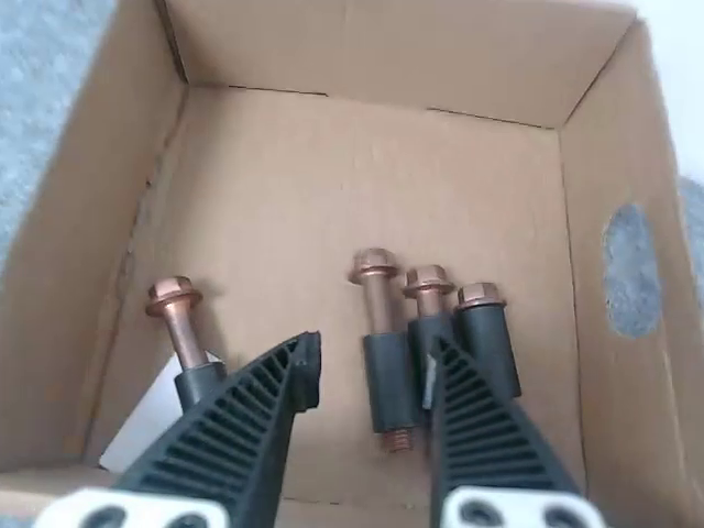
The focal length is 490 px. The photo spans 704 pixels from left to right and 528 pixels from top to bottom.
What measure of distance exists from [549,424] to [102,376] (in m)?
0.169

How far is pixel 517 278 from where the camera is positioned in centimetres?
21.7

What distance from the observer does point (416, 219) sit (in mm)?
223

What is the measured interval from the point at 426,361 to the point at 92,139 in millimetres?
136

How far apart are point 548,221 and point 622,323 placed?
63 millimetres

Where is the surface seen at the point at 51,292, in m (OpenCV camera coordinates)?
(-0.093, 0.008, 0.149)

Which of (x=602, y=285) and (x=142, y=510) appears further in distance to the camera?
(x=602, y=285)

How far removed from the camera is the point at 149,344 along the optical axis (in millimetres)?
188

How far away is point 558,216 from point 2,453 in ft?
0.733

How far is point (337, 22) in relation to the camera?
0.205 metres

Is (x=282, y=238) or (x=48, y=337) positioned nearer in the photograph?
(x=48, y=337)

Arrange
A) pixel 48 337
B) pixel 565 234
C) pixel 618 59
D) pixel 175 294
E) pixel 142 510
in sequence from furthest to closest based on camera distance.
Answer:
pixel 565 234 → pixel 618 59 → pixel 175 294 → pixel 48 337 → pixel 142 510

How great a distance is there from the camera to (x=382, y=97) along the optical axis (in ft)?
0.789

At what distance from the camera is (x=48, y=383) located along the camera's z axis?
0.151m

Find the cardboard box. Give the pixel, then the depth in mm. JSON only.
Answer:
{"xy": [364, 44], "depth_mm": 214}

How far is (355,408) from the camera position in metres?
0.189

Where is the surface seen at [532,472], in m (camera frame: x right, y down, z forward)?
(0.028, 0.035, 0.083)

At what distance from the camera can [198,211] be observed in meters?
0.212
